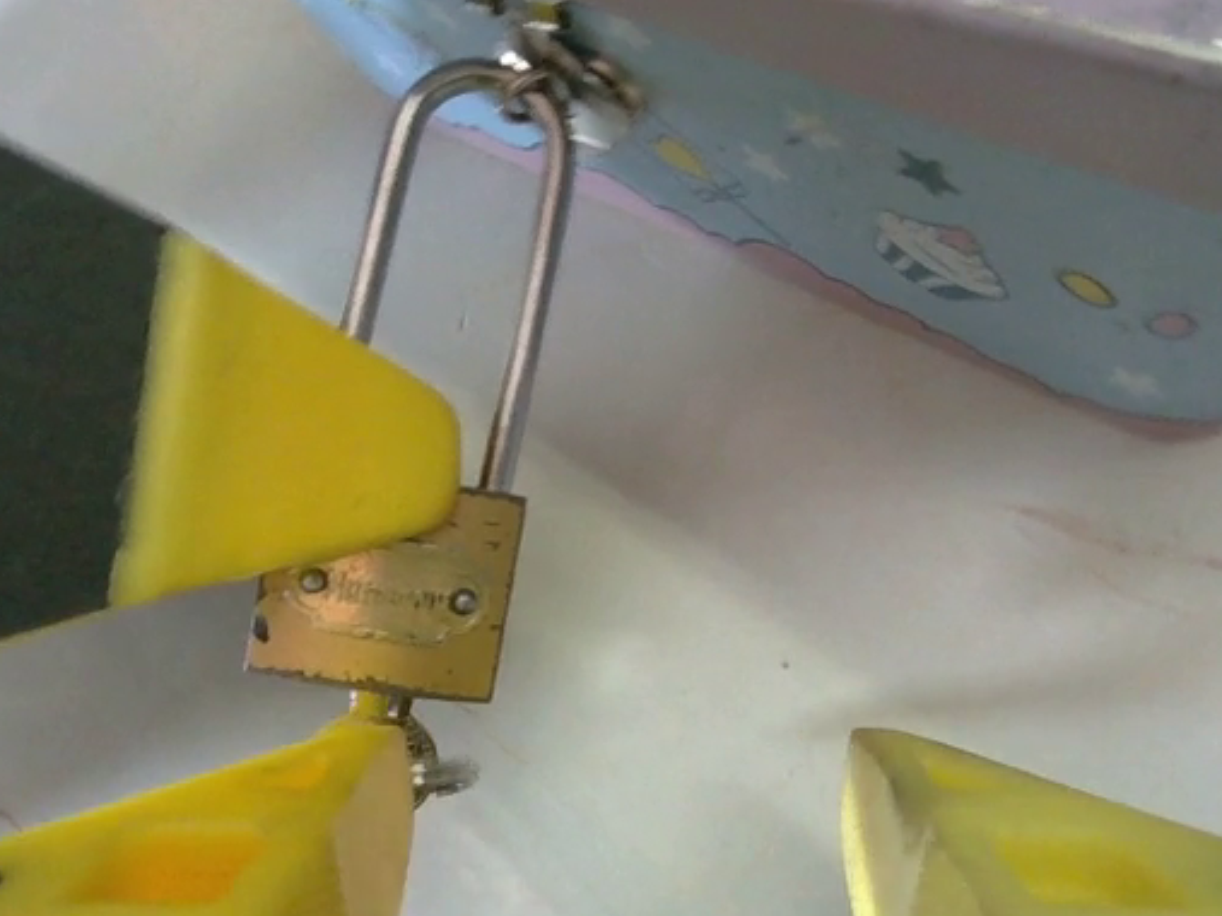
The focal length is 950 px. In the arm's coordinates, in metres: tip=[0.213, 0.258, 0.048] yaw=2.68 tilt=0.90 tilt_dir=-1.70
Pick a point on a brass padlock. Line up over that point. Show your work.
Brass padlock: at (391, 594)
Spot straight below the gripper: (736, 782)
Error right in the picture ≈ -0.023 m
Error up in the picture ≈ 0.017 m
Picture right, in the arm's axes = (cos(yaw), sin(yaw)) = (cos(2.68), sin(2.68)) = (-0.895, 0.445)
Picture up, in the arm's axes = (-sin(yaw), cos(yaw)) = (-0.445, -0.895)
Move = error right * picture right + error up * picture up = -0.023 * (-0.895, 0.445) + 0.017 * (-0.445, -0.895) = (0.013, -0.025) m
Target = tip + move = (0.213, 0.258) + (0.013, -0.025) = (0.226, 0.233) m
Length of the move = sqrt(0.013^2 + (-0.025)^2) = 0.028 m
Lined up before moving (within 0.02 m)? 0.028 >= 0.02, so no
